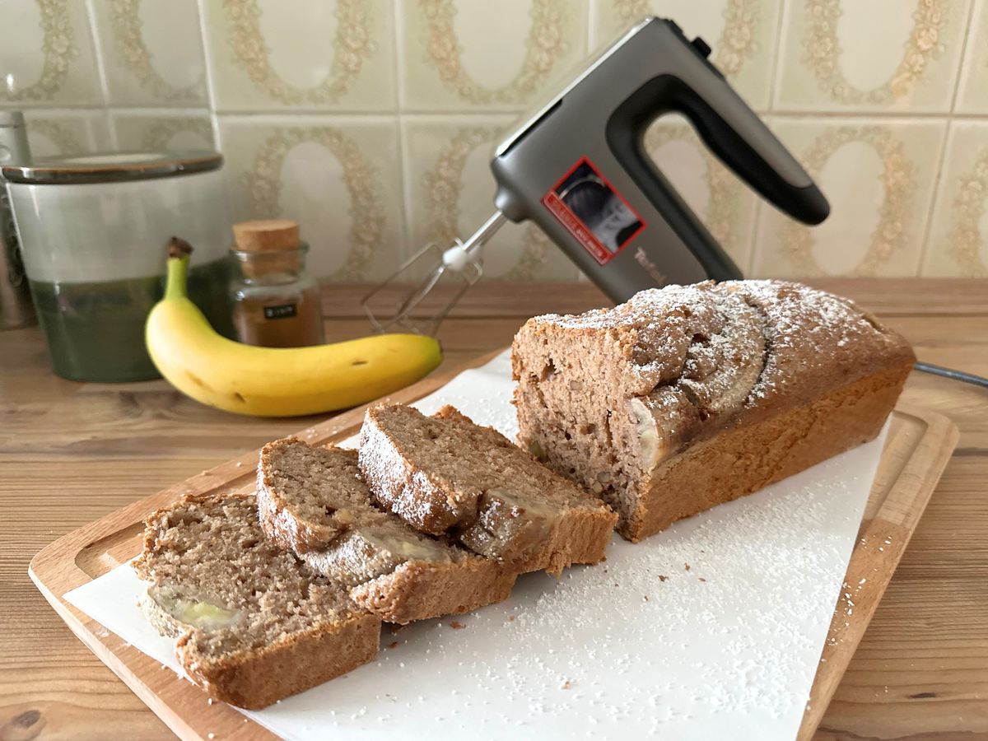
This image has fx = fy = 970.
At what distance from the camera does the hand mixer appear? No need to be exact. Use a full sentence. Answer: The hand mixer appears at a camera distance of 585 millimetres.
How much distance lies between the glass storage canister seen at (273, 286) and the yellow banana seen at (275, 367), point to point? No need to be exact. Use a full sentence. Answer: The distance from the glass storage canister seen at (273, 286) to the yellow banana seen at (275, 367) is 73 millimetres.
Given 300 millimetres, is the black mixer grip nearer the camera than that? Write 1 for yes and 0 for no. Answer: 0
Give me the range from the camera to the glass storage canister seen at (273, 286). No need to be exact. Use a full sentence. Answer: The photo places the glass storage canister seen at (273, 286) at a depth of 609 millimetres.
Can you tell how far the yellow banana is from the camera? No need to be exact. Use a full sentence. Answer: Along the camera's viewing axis, the yellow banana is 559 millimetres out.
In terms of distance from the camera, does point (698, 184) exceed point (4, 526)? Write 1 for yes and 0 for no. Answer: 1
